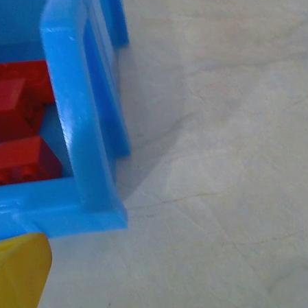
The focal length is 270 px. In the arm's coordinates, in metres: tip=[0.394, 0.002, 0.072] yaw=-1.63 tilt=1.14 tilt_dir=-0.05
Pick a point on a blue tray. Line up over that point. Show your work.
Blue tray: pixel (79, 116)
Going straight down, the gripper lands at: (186, 284)
Error right in the image ≈ -0.037 m
Error up in the image ≈ 0.041 m
Image right, in the arm's axes = (cos(yaw), sin(yaw)) = (cos(-1.63), sin(-1.63)) = (-0.059, -0.998)
Image up, in the arm's axes = (-sin(yaw), cos(yaw)) = (0.998, -0.059)
Move = error right × image right + error up × image up = -0.037 × (-0.059, -0.998) + 0.041 × (0.998, -0.059) = (0.043, 0.035) m
Goal = tip + move = (0.394, 0.002) + (0.043, 0.035) = (0.437, 0.037) m
Length of the move = √(0.043² + 0.035²) = 0.055 m
Already lined up (within 0.02 m)? 0.055 ≥ 0.02, so no
